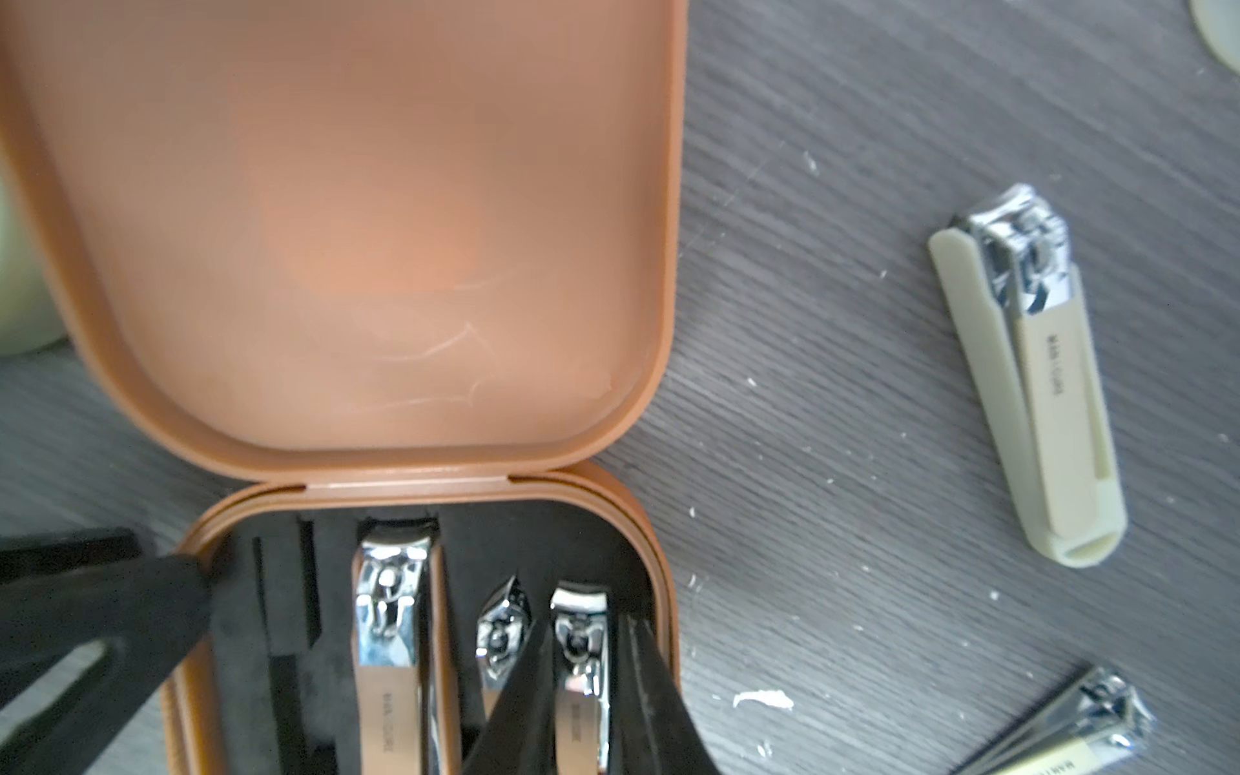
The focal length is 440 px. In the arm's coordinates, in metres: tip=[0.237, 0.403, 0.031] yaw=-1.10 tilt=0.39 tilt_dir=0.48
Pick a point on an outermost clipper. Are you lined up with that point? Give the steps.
Outermost clipper: at (579, 686)
Where the gripper would land: (607, 637)
Error right in the image ≈ -0.005 m
Error up in the image ≈ -0.005 m
Image right, in the arm's axes = (cos(yaw), sin(yaw)) = (cos(-1.10), sin(-1.10)) = (0.454, -0.891)
Image up, in the arm's axes = (-sin(yaw), cos(yaw)) = (0.891, 0.454)
Move = error right · image right + error up · image up = -0.005 · (0.454, -0.891) + (-0.005) · (0.891, 0.454) = (-0.007, 0.002) m
Goal = tip + move = (0.237, 0.403) + (-0.007, 0.002) = (0.230, 0.405) m
Distance to move = √((-0.007)² + 0.002²) = 0.007 m
Lined up (within 0.02 m)? 0.007 < 0.02, so yes
